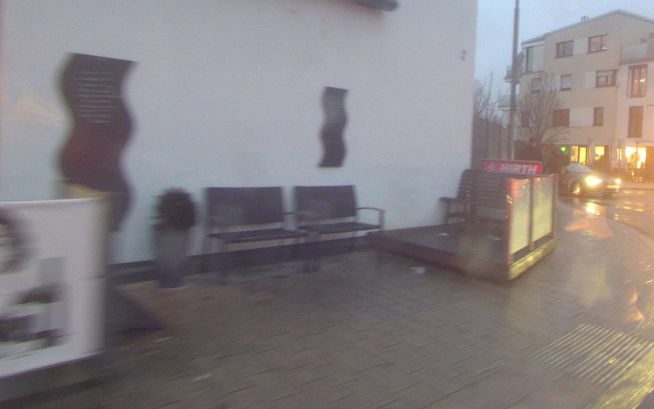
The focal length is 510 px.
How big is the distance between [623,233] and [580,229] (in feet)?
2.22

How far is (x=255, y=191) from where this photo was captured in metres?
5.91

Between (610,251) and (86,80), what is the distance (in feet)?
23.2

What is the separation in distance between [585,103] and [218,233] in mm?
46205

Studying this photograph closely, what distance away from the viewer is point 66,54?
452 centimetres

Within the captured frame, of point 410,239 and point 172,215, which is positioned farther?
point 410,239

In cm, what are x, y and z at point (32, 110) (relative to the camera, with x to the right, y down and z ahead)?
(-255, -79, 443)

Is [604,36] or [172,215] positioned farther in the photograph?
[604,36]

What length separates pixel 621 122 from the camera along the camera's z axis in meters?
41.8

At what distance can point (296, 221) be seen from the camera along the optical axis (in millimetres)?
6384

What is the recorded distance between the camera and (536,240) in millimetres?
6427

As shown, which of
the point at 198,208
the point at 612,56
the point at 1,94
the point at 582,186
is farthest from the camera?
the point at 612,56

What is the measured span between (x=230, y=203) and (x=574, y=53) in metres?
47.4

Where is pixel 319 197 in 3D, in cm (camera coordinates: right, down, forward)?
(-9, -9, 650)

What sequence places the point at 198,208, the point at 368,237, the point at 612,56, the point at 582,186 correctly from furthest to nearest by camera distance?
the point at 612,56 > the point at 582,186 > the point at 368,237 > the point at 198,208

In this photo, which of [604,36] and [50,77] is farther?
[604,36]

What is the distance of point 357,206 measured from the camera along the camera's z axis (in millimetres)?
6888

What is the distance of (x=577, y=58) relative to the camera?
44.5m

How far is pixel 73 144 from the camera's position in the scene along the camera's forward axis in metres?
4.65

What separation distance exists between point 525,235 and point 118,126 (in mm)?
4700

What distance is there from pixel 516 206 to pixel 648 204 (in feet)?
43.0

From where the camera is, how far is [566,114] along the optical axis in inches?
1601

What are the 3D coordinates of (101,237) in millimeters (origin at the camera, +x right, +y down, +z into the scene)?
(-2127, 295, 4921)
